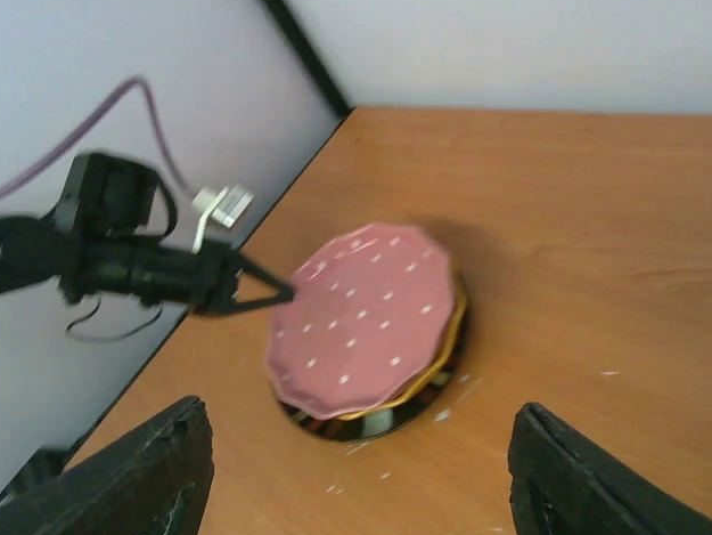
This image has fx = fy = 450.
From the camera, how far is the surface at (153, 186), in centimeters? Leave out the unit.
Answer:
42.4
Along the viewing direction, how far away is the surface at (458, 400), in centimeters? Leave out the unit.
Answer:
38.8
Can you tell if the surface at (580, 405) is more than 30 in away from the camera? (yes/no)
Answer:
No.
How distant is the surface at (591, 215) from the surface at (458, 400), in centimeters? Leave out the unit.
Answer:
22.0
